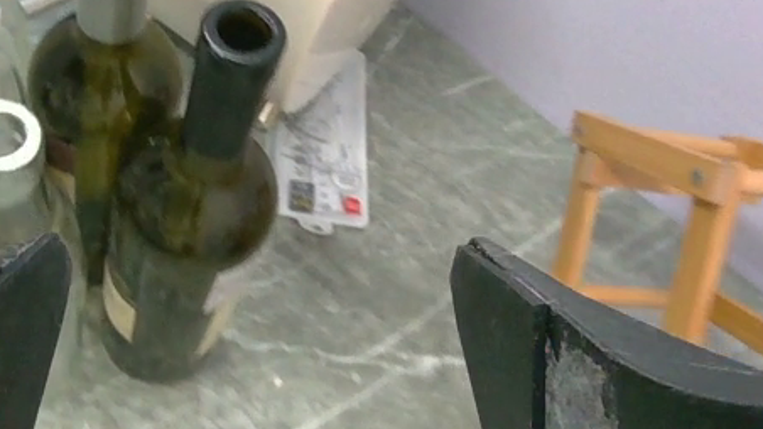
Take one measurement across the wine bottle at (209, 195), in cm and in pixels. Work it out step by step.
Real size ≈ 6.6 cm
Edges: (129, 161), (271, 223)
Size in pixels = sqrt((271 - 129)^2 + (223 - 161)^2) = 155 px
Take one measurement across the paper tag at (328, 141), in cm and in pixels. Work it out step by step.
Real size ≈ 7.5 cm
Edges: (274, 143), (365, 141)
Size in pixels = sqrt((365 - 274)^2 + (143 - 141)^2) = 91 px
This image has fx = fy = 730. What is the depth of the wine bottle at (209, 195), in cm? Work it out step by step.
Distance = focal length * real size / size in pixels = 730 * 6.6 / 155 = 31.1 cm
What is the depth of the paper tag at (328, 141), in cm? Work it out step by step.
Distance = focal length * real size / size in pixels = 730 * 7.5 / 91 = 60.2 cm
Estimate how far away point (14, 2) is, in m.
0.59
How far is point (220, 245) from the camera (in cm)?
30.7
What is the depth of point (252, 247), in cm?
31.9
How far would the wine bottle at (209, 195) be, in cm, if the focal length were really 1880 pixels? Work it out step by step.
Distance = focal length * real size / size in pixels = 1880 * 6.6 / 155 = 80.1 cm
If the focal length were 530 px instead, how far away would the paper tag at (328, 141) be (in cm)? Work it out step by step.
Distance = focal length * real size / size in pixels = 530 * 7.5 / 91 = 43.7 cm
